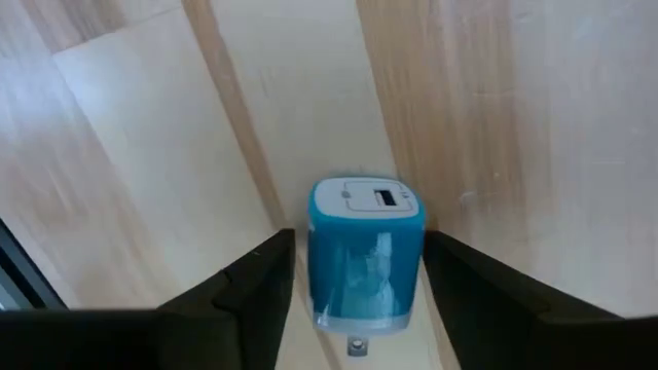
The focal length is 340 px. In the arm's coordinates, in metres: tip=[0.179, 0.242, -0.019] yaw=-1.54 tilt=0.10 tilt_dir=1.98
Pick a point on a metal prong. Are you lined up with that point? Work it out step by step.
Metal prong: pixel (355, 345)
Where the gripper would land: (362, 244)
Gap right in the picture ≈ 0.000 m
Gap up in the picture ≈ -0.013 m
Picture right, in the arm's axes = (cos(yaw), sin(yaw)) = (cos(-1.54), sin(-1.54)) = (0.031, -1.000)
Picture up, in the arm's axes = (-sin(yaw), cos(yaw)) = (1.000, 0.031)
Move = gap right · picture right + gap up · picture up = 0.000 · (0.031, -1.000) + (-0.013) · (1.000, 0.031) = (-0.013, 0.000) m
Target = tip + move = (0.179, 0.242) + (-0.013, 0.000) = (0.166, 0.242) m
Distance to move = √((-0.013)² + 0.000²) = 0.013 m
Lined up (within 0.02 m)? 0.013 < 0.02, so yes
